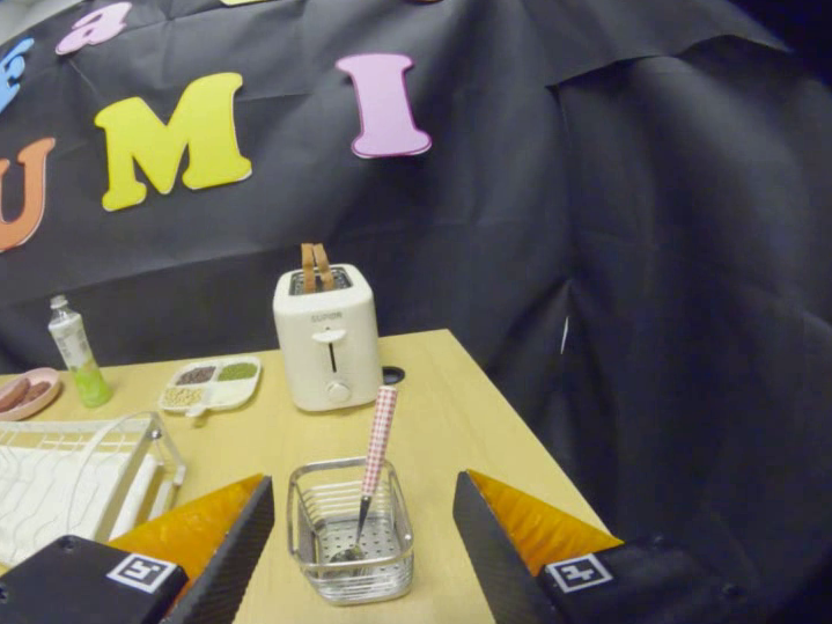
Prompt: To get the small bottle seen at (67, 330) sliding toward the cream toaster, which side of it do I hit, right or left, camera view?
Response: Left.

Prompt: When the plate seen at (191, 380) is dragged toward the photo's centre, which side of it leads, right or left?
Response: Right.

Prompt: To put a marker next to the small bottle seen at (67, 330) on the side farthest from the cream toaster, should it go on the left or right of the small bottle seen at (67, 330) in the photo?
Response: Left.

